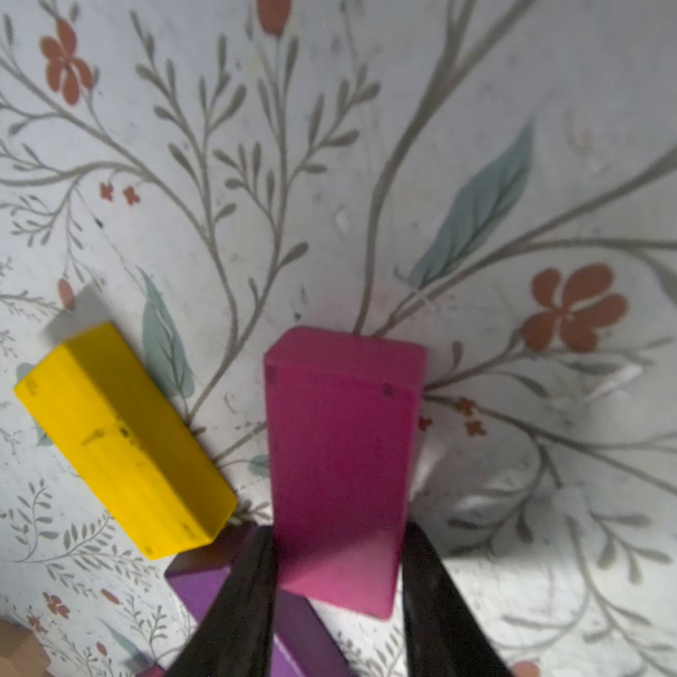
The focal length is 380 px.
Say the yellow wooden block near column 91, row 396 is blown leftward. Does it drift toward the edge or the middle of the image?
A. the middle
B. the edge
B
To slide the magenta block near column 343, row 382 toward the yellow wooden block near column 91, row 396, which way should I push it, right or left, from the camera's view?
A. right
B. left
B
